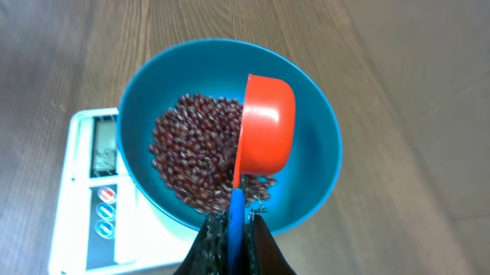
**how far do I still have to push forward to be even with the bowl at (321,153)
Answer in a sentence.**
The approach-axis offset between the TCP and the bowl at (321,153) is 4 in.

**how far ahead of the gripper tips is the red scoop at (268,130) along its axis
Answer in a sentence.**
In the pointing direction, the distance still to close between the jaws and the red scoop at (268,130) is 2 in.

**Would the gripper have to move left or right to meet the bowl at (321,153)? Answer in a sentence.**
In this image, the bowl at (321,153) sits on the gripper's right.

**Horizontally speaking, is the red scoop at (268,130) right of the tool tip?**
Yes

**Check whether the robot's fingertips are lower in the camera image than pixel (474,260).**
No.

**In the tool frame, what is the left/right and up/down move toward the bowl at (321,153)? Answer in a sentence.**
The in-plane displacement from the gripper axis to the bowl at (321,153) amounts to 3 in to the right and 1 in down.

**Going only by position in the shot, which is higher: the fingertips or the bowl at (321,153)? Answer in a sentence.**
The bowl at (321,153) is higher in the shot.

